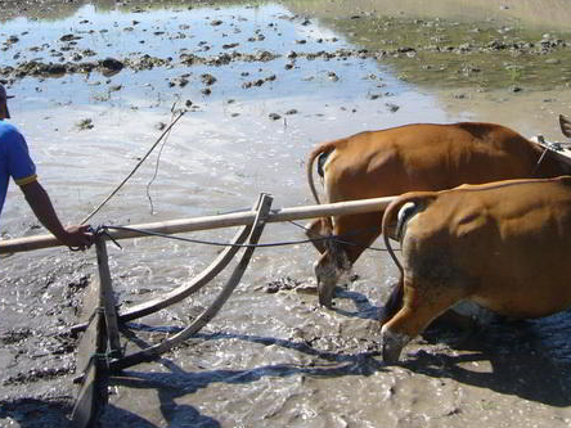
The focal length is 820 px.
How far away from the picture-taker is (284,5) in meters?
20.4

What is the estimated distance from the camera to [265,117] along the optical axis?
10437 mm

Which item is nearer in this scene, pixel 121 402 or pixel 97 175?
pixel 121 402

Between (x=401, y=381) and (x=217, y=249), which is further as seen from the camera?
(x=217, y=249)

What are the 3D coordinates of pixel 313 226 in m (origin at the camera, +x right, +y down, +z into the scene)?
(0.21, 0.10, 6.20)

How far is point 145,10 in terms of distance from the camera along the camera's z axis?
1966cm

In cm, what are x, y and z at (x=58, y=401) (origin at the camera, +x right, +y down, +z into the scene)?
(-133, 110, 483)

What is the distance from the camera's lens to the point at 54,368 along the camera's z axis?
203 inches

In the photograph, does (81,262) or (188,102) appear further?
(188,102)

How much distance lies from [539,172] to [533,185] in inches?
44.0

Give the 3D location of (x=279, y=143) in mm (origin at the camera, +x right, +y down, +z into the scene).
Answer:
(-68, -818, 9466)

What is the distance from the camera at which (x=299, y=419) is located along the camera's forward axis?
4647 millimetres

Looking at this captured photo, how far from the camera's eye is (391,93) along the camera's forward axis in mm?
11606

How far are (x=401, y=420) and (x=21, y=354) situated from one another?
248 centimetres

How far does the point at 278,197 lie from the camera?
7858 millimetres

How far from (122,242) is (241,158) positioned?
231 centimetres

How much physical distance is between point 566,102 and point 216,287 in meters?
6.41

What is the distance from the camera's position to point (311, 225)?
624cm

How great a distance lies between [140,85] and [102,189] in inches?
171

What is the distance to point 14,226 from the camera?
7.39 m

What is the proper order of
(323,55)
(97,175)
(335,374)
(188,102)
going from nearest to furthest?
(335,374) < (97,175) < (188,102) < (323,55)

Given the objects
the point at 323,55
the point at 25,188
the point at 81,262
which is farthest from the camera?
the point at 323,55

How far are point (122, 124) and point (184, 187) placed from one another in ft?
8.21
